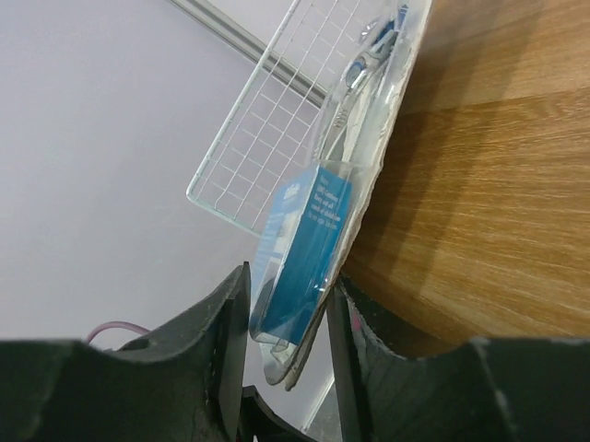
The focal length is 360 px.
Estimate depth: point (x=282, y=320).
12.7 cm.
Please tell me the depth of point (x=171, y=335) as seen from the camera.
It's roughly 7.8 cm from the lens.
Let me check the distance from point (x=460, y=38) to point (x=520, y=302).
Roughly 13.8 cm in a straight line.
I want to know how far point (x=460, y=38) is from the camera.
That's 17.2 cm.
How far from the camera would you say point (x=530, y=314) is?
Looks like 8.8 cm.
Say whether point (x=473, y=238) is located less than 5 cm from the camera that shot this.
no
